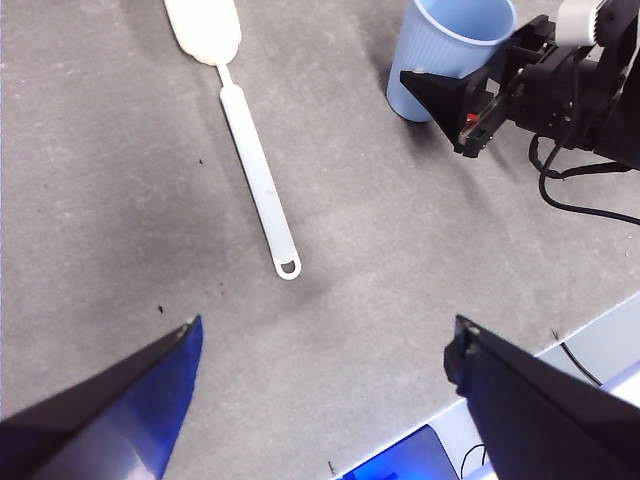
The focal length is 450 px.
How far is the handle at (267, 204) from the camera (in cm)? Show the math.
Actual size ≈ 17.5 cm
Endpoints: (226, 81), (292, 278)
Size in the image = sqrt((292 - 226)^2 + (278 - 81)^2) = 208 px
Distance = focal length * actual size / size in the image = 450 * 17.5 / 208 = 37.9 cm
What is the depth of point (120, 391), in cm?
8.9
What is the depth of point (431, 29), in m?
0.335
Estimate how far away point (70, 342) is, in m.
0.297
